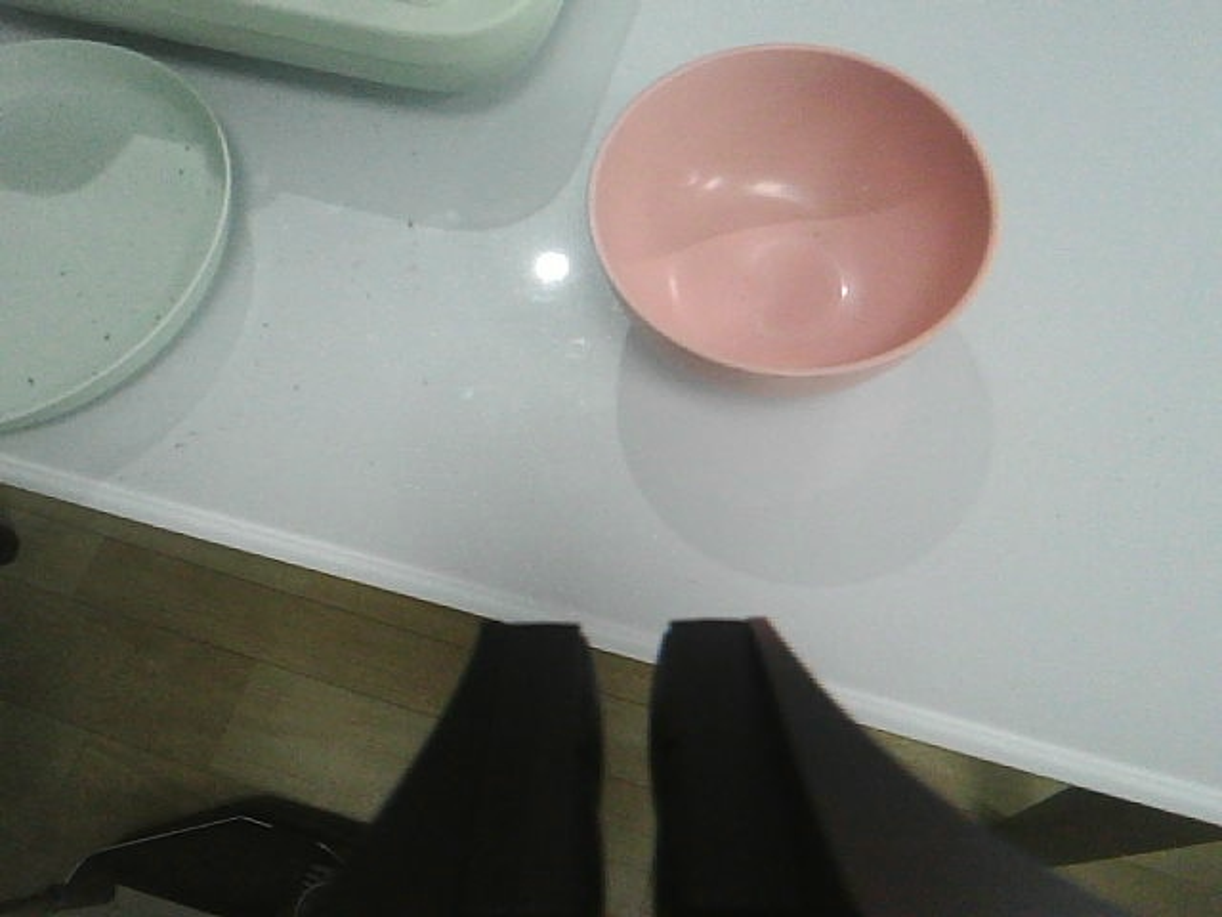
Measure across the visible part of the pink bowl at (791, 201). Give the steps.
True span ≈ 13.2 cm
Opposite edges: (590, 211), (993, 211)
Apparent span = 993 - 590 = 403 px
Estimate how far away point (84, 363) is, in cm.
35.6
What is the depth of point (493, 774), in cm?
7.9
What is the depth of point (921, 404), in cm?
34.7
